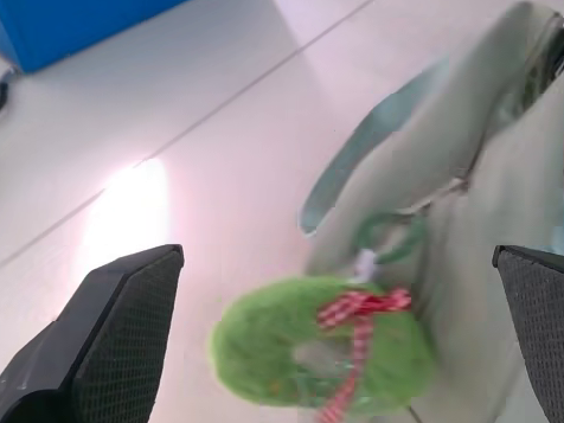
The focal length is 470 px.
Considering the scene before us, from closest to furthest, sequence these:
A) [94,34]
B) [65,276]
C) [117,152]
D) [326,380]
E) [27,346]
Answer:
[27,346] < [326,380] < [65,276] < [117,152] < [94,34]

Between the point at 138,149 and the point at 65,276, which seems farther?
the point at 138,149

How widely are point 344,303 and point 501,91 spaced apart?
0.12 metres

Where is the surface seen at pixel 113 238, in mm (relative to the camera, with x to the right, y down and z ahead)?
(-118, 19, 332)

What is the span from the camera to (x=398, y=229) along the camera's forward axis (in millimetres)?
202

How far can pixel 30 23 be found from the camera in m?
0.45

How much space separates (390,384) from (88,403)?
14.0 centimetres

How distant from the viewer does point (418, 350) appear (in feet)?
0.59

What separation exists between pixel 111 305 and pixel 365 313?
4.65 inches

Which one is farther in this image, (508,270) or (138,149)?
(138,149)

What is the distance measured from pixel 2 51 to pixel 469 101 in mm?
459

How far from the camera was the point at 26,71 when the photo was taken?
0.47m

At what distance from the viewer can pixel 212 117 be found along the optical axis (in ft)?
1.36

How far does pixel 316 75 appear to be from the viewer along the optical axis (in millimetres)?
449

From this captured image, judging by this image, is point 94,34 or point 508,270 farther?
point 94,34

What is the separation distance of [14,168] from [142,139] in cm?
10.4

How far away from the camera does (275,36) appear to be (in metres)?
0.50

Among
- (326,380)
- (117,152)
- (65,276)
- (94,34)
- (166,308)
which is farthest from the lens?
(94,34)

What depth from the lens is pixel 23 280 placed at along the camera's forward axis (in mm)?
313

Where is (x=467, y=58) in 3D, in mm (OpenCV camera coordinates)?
(83, -69, 209)

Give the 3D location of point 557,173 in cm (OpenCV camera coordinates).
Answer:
(10.1, -1.4, 16.7)

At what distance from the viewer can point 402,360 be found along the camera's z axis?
176mm

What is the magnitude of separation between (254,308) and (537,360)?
0.10 metres
